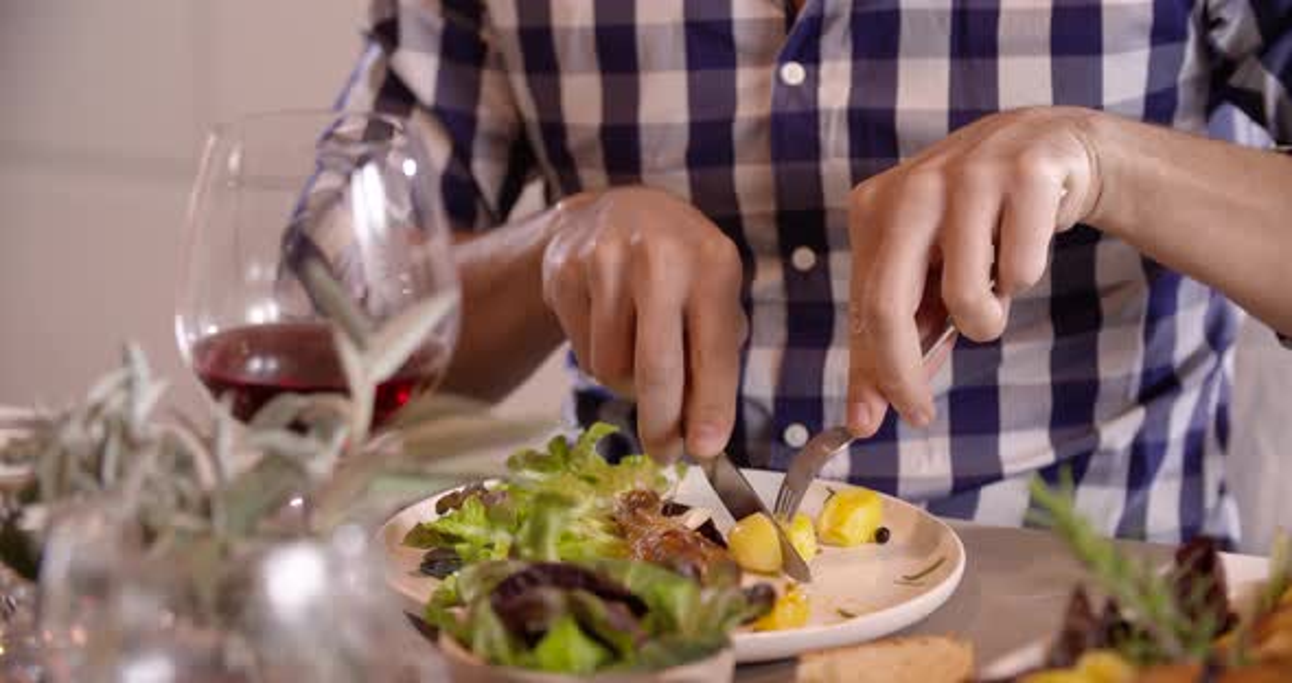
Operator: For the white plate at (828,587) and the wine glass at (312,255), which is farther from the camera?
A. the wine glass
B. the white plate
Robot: B.
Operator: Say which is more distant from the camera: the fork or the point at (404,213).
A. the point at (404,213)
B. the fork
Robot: B.
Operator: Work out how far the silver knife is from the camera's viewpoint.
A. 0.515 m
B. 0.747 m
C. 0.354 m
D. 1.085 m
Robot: D.
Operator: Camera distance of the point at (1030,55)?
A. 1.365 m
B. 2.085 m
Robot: A.
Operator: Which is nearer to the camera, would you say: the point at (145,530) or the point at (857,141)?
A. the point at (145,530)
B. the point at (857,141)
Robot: A.
